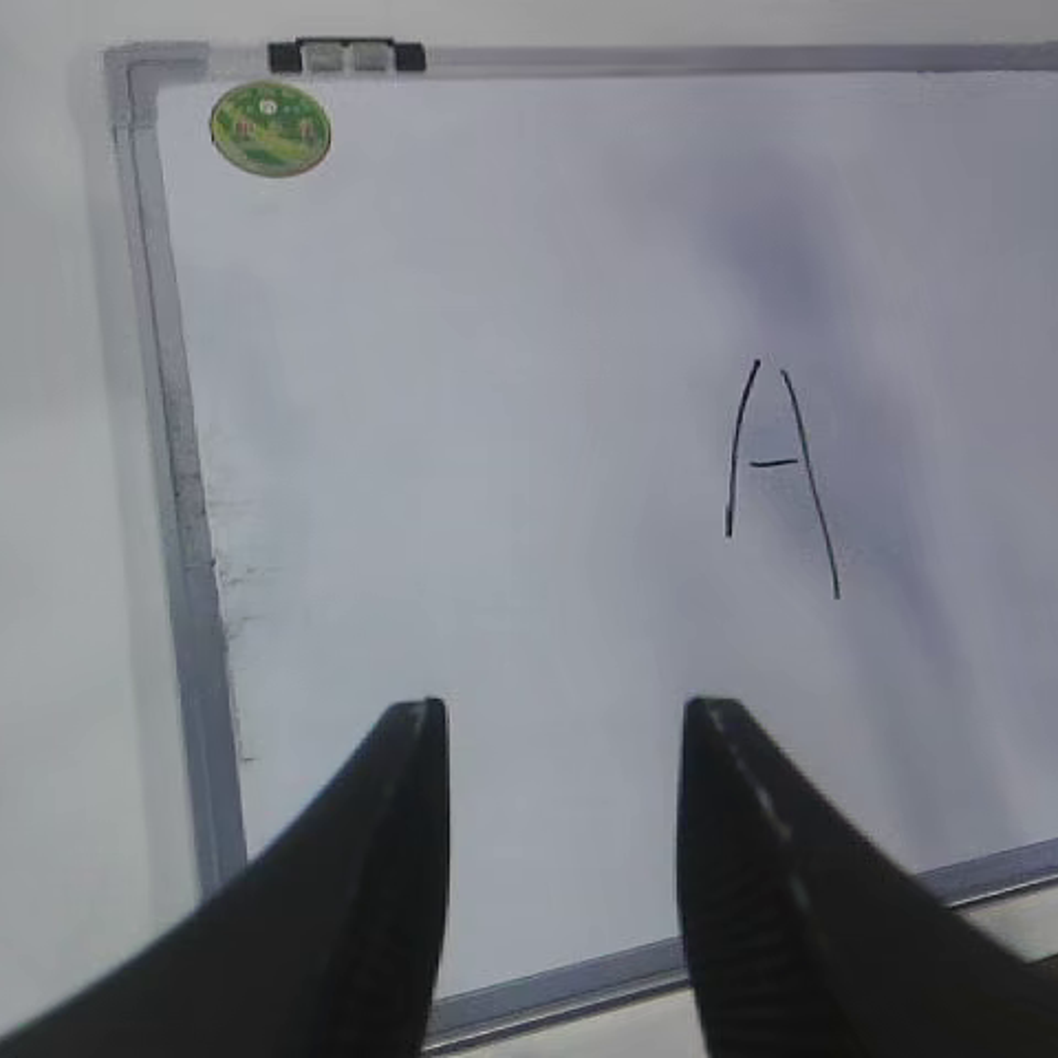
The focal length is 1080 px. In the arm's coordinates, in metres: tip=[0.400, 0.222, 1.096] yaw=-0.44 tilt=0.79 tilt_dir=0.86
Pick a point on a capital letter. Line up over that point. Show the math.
Capital letter: pixel (779, 472)
Going straight down, the gripper lands at: (331, 897)
Error right in the picture ≈ 0.191 m
Error up in the picture ≈ 0.190 m
Picture right, in the arm's axes = (cos(yaw), sin(yaw)) = (cos(-0.44), sin(-0.44)) = (0.905, -0.426)
Picture up, in the arm's axes = (-sin(yaw), cos(yaw)) = (0.426, 0.905)
Move = error right × picture right + error up × picture up = 0.191 × (0.905, -0.426) + 0.190 × (0.426, 0.905) = (0.254, 0.091) m
Target = tip + move = (0.400, 0.222) + (0.254, 0.091) = (0.654, 0.313) m
Distance to move = √(0.254² + 0.091²) = 0.270 m
Lined up already (within 0.02 m)? 0.270 ≥ 0.02, so no
